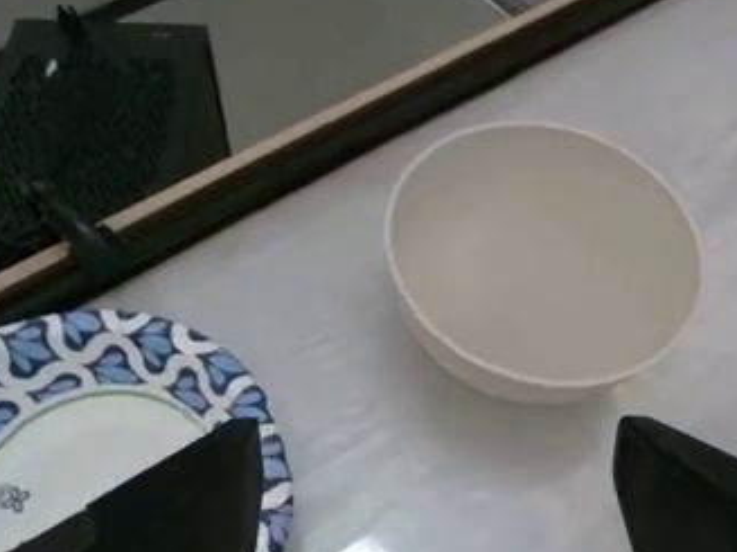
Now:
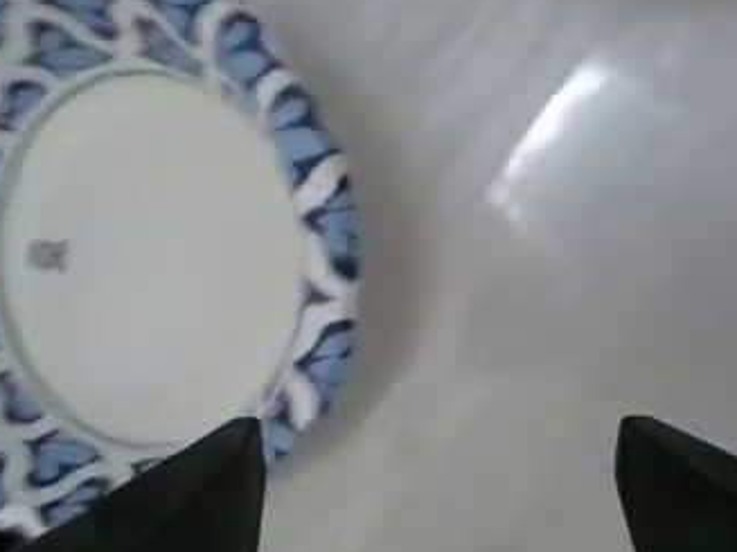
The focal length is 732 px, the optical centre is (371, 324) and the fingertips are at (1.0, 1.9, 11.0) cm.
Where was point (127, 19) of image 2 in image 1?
[177, 366]
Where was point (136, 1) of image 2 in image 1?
[193, 359]
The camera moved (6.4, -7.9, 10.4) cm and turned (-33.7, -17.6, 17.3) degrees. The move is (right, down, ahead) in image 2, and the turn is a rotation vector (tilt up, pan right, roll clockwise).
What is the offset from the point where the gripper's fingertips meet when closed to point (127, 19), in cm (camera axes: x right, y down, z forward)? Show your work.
In image 1: (177, 366)
Lens distortion: small
With the camera's turn undone = (177, 366) rotated by (33.7, 17.6, -17.3) degrees = (351, -65)
Disparity in x = 351 - 127 = 224 px
Pixels from centre = 351 - 371 = -20 px
Depth = (focal length * move right - pixels from centre * move ahead) / disparity = (732 * 6.4 - (-20) * 10.4) / 224 = (4684.8 - (-208)) / 224 = 4892.8 / 224 = 21.8 cm
Right of the camera = (x - centre x) * depth / focal length = (127 - 371) * 21.8 / 732 = -7.3 cm
Down from the camera = (y - centre y) * depth / focal length = (19 - 324) * 21.8 / 732 = -9.1 cm
Offset = (right, down, depth) - fingertips = (-7.3, -9.1, 21.8) - (1.0, 1.9, 11.0) = (-8.3, -11.0, 10.8) cm
Between the fingers? no
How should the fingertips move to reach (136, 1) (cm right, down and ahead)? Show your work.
In image 1: (193, 359)
Lens distortion: small
With the camera's turn undone = (193, 359) rotated by (33.7, 17.6, -17.3) degrees = (364, -80)
Disparity in x = 364 - 136 = 228 px
Pixels from centre = 364 - 371 = -7 px
Depth = (focal length * move right - pixels from centre * move ahead) / disparity = (732 * 6.4 - (-7) * 10.4) / 228 = (4684.8 - (-72.8)) / 228 = 4757.6 / 228 = 20.9 cm
Right of the camera = (x - centre x) * depth / focal length = (136 - 371) * 20.9 / 732 = -6.7 cm
Down from the camera = (y - centre y) * depth / focal length = (1 - 324) * 20.9 / 732 = -9.2 cm
Offset = (right, down, depth) - fingertips = (-6.7, -9.2, 20.9) - (1.0, 1.9, 11.0) = (-7.7, -11.1, 9.9) cm
Between the fingers? no
